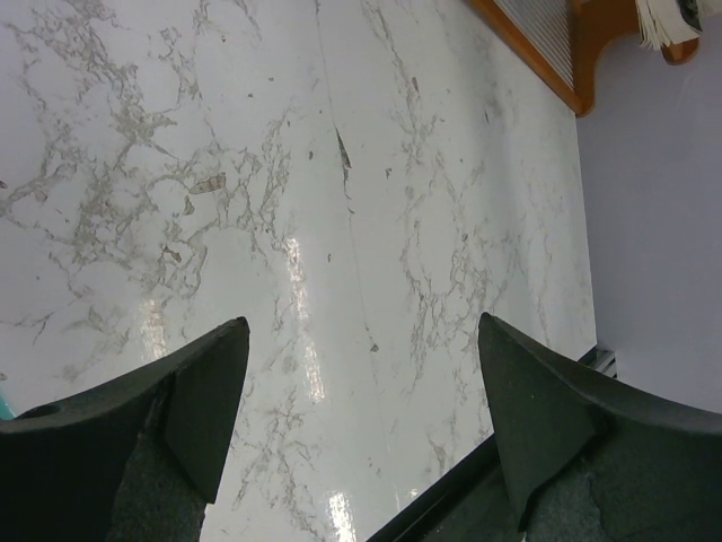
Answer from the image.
depth at the point at (547, 517) = 4 inches.
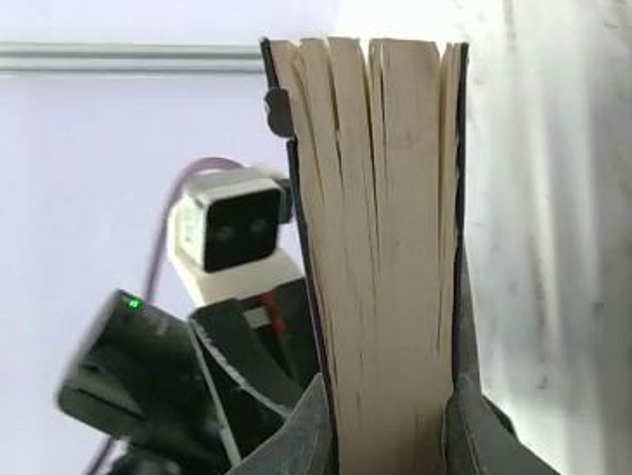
depth at the point at (568, 437) = 11 inches.
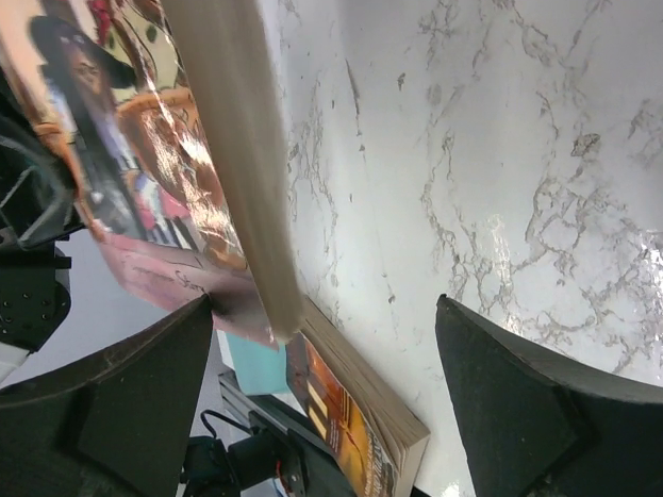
depth at the point at (532, 71) = 8 inches.
